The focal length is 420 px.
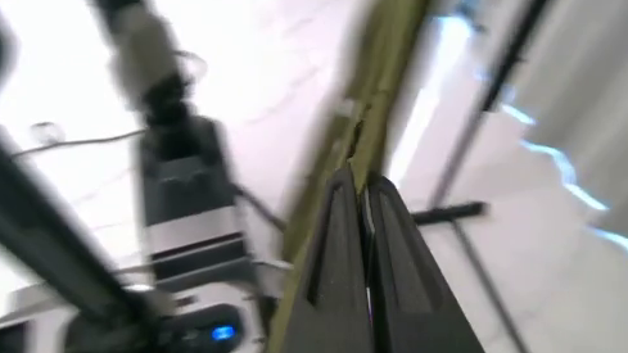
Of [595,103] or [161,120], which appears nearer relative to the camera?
[161,120]

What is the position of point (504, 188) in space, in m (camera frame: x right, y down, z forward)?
(0.649, 0.039, 1.403)

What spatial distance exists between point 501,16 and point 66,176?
1727mm

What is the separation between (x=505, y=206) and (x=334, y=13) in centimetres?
122.5

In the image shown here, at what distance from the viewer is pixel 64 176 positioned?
1.26m

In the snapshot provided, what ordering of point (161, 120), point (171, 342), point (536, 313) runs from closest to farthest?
point (171, 342) < point (161, 120) < point (536, 313)

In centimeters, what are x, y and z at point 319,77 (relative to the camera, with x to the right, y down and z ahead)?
(2.0, -40.2, 170.5)

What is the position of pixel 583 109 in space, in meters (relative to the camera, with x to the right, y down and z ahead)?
(0.909, -0.226, 1.379)

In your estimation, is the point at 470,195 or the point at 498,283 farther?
the point at 470,195

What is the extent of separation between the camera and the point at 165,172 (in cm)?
66.6

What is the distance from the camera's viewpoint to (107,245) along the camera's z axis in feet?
3.71

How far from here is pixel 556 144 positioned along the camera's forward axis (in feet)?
4.90

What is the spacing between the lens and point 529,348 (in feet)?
3.43

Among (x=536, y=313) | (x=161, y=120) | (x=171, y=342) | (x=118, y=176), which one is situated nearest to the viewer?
(x=171, y=342)

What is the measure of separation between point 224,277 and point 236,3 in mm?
1728

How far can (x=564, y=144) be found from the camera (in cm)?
147.5

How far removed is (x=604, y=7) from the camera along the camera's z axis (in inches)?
49.34

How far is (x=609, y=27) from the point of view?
1.23m

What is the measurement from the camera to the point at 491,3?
1846 millimetres

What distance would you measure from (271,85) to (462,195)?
0.83 meters

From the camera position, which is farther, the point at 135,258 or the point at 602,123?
the point at 602,123

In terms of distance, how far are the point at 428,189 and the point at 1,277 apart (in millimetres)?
1239

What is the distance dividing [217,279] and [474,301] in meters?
0.81
